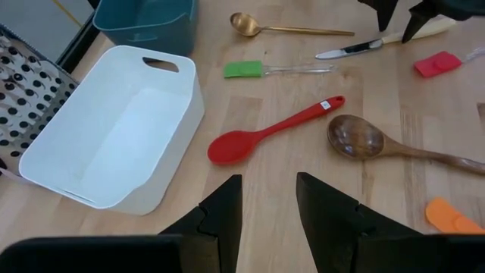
[request] Which side of the grater do I put my fingers on to slide it farther from the gripper, right or left, in the camera view?
Options: right | left
[reply] right
[request] Which answer, right or left, is the mistaken side of the gripper where the grater sits in the camera view?
Options: left | right
[reply] right
[request] Which side of the white bin located at x=103, y=155 do I nudge, right or left, so it ends up closer to the middle of the image?
Options: left | right
[reply] left
[request] Which side should I shove the white bin located at x=103, y=155 from, right or left, so it slides out of the frame across the closer side edge?
Options: right | left
[reply] right
